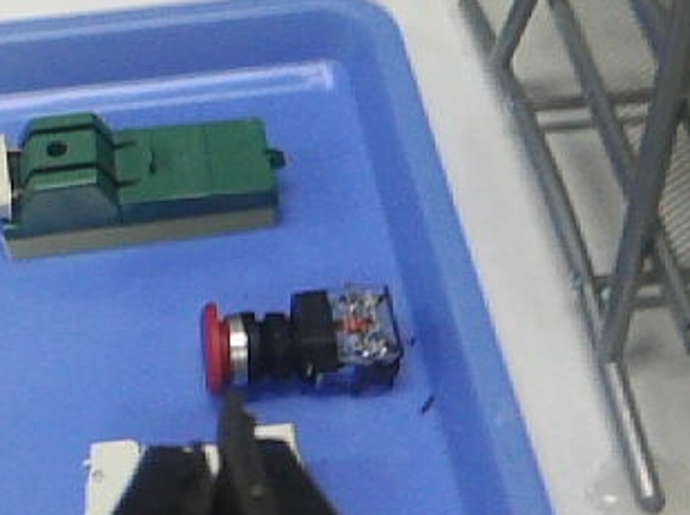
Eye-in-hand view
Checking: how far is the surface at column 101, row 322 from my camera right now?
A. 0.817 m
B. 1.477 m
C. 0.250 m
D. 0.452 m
D.
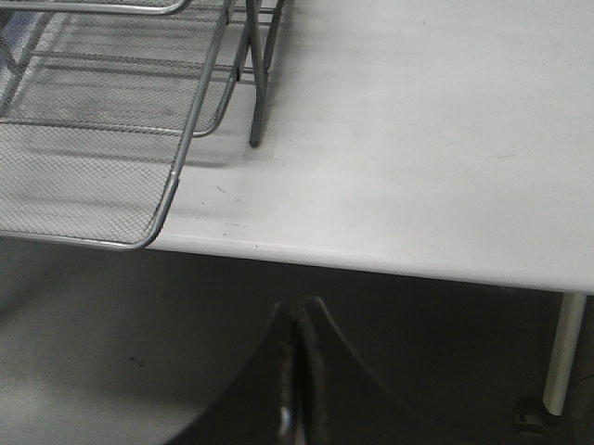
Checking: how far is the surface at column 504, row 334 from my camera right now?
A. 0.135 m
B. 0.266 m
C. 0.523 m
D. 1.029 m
D.
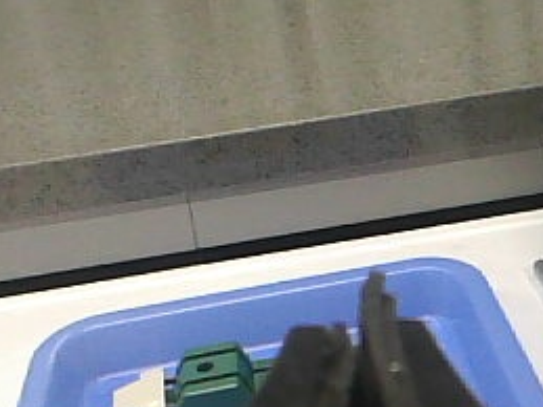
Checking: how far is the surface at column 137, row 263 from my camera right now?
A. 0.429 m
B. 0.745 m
B.
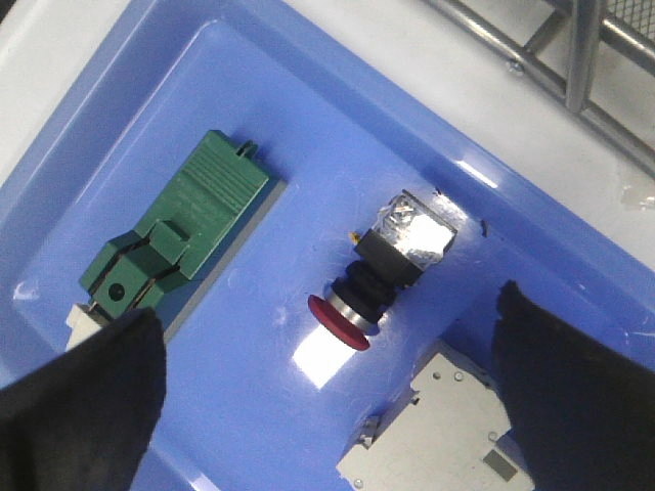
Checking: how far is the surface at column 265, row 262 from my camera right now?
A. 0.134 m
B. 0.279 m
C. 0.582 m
B.
